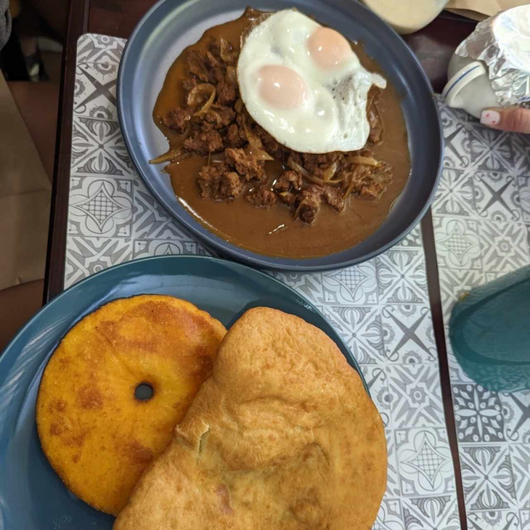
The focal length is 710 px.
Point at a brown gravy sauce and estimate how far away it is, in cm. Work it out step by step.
Pixel: (280, 217)
Edges: (153, 117), (386, 215)
Span in the image = √((386 - 153)² + (215 - 117)²) = 253 px
True span ≈ 19.5 cm
Distance = focal length × true span / span in the image = 710 × 19.5 / 253 = 54.7 cm
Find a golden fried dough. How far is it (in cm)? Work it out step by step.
Pixel: (108, 387)
Edges: (66, 485), (178, 299)
Span in the image = √((178 - 66)² + (485 - 299)²) = 217 px
True span ≈ 14.1 cm
Distance = focal length × true span / span in the image = 710 × 14.1 / 217 = 46.1 cm
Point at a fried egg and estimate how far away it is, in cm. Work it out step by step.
Pixel: (305, 84)
Edges: (254, 27), (360, 148)
Span in the image = √((360 - 254)² + (148 - 27)²) = 161 px
True span ≈ 13.2 cm
Distance = focal length × true span / span in the image = 710 × 13.2 / 161 = 58.2 cm
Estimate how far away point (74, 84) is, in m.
0.551
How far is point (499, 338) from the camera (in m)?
0.525
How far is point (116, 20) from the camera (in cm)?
58.2
